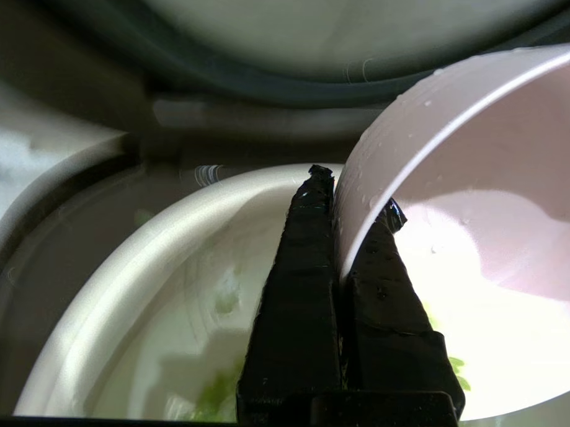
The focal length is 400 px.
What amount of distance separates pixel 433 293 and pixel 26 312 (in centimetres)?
25.2

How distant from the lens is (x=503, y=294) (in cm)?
17.7

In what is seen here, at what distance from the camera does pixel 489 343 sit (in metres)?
0.169

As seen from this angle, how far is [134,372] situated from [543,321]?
203 mm

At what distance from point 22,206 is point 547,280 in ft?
1.109

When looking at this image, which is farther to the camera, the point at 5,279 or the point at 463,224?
the point at 5,279

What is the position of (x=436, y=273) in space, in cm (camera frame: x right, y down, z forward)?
(7.0, 2.8, 18.2)

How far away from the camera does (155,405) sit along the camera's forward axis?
235mm

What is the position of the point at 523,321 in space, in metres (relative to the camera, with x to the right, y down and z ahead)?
(0.103, 0.046, 0.169)

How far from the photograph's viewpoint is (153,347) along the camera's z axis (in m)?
0.228

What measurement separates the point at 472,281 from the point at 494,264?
1.2 cm

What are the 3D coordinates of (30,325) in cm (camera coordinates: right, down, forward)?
(-16.4, 7.2, 26.3)

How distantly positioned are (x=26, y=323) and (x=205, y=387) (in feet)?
0.403

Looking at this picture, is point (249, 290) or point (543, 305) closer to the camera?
point (543, 305)

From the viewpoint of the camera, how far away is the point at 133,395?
223 millimetres

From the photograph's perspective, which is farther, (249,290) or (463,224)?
(249,290)

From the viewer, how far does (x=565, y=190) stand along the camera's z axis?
15.9 cm

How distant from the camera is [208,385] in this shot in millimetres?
259

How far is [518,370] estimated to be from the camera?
160mm

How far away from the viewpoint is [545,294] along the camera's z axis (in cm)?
16.9

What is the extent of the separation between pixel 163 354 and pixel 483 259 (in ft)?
0.591
